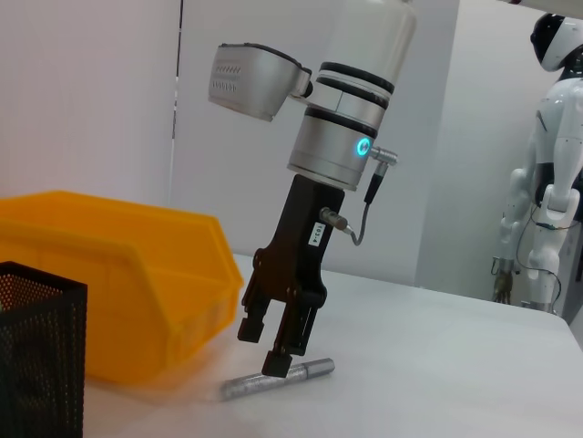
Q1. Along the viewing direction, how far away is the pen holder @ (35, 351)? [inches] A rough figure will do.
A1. 12 inches

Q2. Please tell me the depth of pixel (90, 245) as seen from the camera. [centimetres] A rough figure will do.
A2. 41 centimetres

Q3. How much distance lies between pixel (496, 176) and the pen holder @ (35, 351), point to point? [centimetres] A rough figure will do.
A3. 240 centimetres

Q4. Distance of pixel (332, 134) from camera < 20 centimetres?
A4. no

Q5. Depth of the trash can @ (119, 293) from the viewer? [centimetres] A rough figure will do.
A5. 42 centimetres

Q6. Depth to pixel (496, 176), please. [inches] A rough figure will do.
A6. 96 inches

